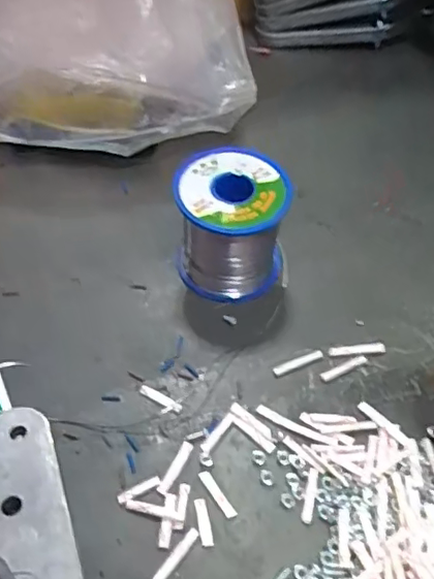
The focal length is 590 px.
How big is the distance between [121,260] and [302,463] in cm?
17.6

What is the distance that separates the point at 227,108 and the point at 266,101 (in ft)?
0.382

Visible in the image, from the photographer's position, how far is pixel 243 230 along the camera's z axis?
12.71 inches

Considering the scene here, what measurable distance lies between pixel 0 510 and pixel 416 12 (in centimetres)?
50.8

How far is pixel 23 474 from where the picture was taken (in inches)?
10.62

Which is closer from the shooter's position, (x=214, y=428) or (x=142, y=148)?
(x=214, y=428)

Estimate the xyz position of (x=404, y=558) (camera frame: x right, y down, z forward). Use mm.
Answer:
(89, 127, 259)

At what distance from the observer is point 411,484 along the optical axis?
0.947 feet

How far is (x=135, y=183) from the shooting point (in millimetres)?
431

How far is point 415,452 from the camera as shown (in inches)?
11.91

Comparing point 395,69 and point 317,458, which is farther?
point 395,69

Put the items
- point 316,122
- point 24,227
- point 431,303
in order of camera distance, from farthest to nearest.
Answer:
point 316,122 → point 24,227 → point 431,303

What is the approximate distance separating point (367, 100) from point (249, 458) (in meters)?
0.341

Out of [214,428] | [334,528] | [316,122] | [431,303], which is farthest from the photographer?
[316,122]

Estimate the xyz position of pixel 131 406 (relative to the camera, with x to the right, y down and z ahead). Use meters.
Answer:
(-0.047, 0.065, 0.322)

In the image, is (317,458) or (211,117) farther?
(211,117)

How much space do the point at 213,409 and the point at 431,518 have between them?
12.7 centimetres

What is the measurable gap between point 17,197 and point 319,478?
0.288m

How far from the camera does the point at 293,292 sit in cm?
37.1

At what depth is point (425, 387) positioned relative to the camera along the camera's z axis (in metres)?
0.334

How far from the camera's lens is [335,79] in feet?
1.745

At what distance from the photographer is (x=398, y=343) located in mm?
355

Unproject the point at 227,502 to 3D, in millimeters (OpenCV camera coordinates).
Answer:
(6, 109, 289)
